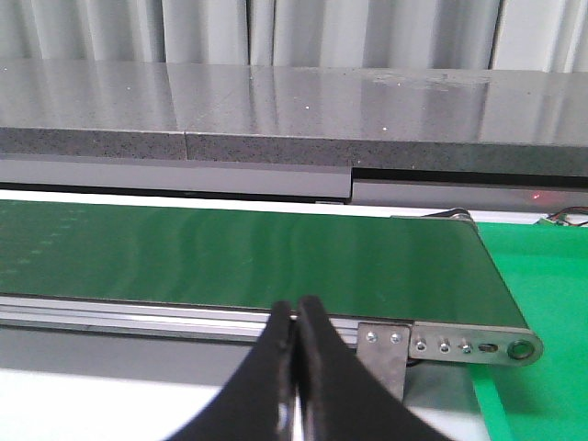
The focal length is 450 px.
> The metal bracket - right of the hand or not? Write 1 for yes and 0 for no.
1
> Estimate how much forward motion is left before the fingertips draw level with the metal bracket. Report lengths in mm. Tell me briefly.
155 millimetres.
